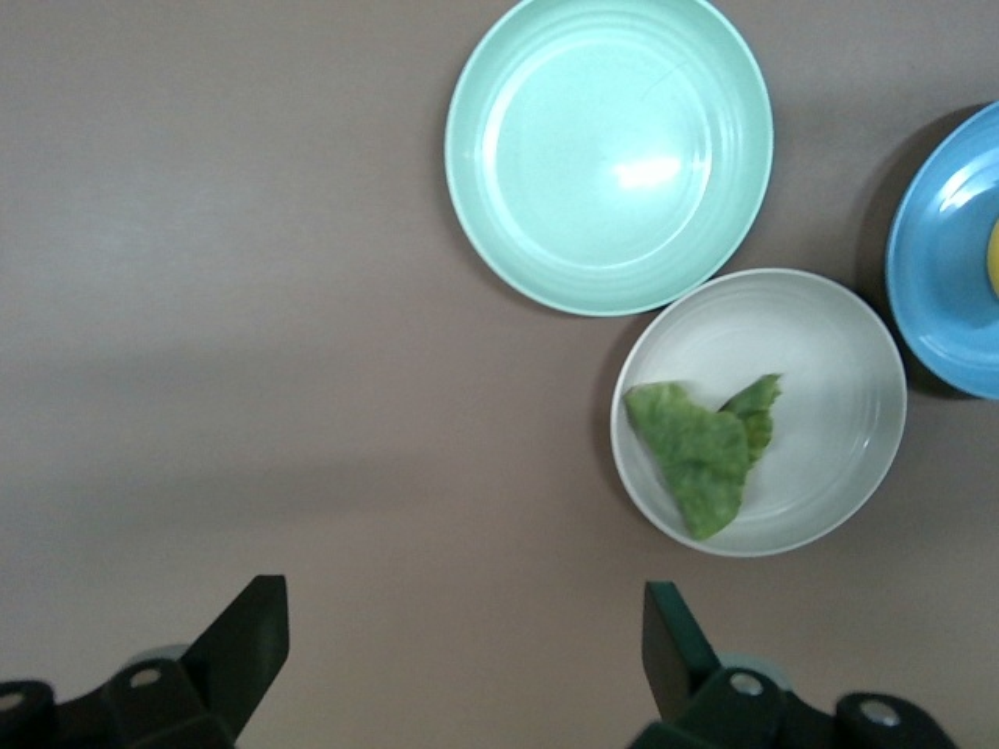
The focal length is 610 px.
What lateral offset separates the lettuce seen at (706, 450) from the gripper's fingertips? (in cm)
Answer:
Just about 14.2 centimeters right.
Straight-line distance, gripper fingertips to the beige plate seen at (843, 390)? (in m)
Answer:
About 0.353 meters.
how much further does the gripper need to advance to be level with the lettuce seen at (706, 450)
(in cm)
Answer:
Looks like 23.1 centimeters.
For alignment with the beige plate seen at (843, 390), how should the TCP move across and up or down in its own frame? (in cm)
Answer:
Move the gripper 24.3 centimeters right and 3.4 centimeters up.
